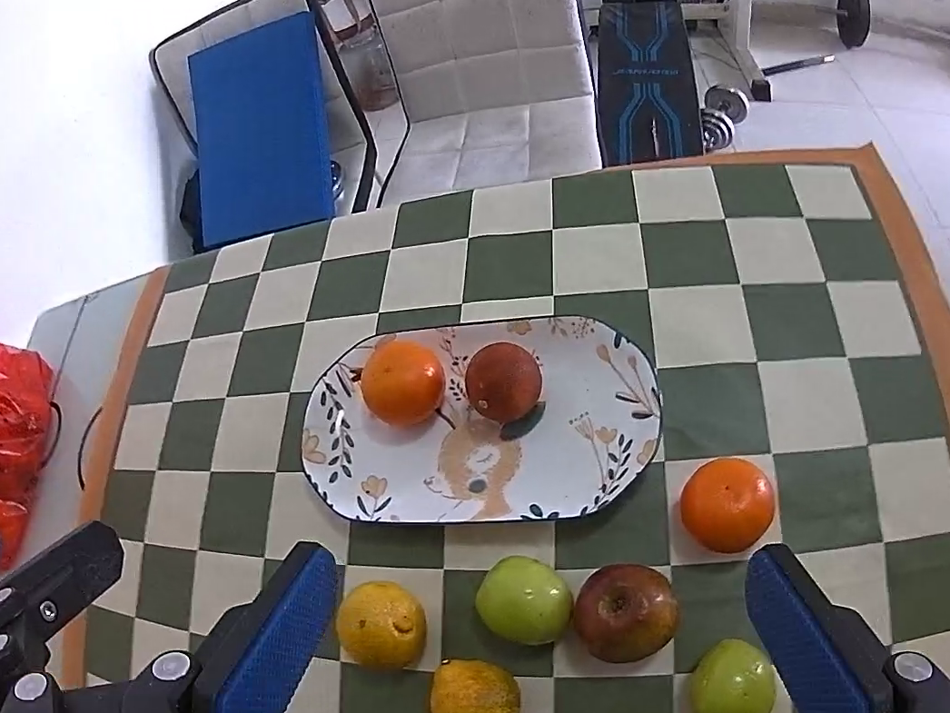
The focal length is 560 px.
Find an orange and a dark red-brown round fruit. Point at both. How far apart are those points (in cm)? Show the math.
Orange: pixel (403, 383), depth ~ 38.9 cm
Dark red-brown round fruit: pixel (505, 381), depth ~ 37.7 cm
Offset in the image plane ~ 7.3 cm
Depth offset = 38.9 - 37.7 = 1.2 cm
Total distance = sqrt(offset in the image plane**2 + depth offset**2) = sqrt(7.3**2 + 1.2**2) = 7.4 cm
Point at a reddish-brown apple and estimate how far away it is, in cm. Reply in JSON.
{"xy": [628, 612], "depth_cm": 30.0}
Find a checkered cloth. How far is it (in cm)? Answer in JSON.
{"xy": [816, 288], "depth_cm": 42.8}
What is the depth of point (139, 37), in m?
0.77
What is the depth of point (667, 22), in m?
1.49
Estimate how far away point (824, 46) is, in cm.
169.3
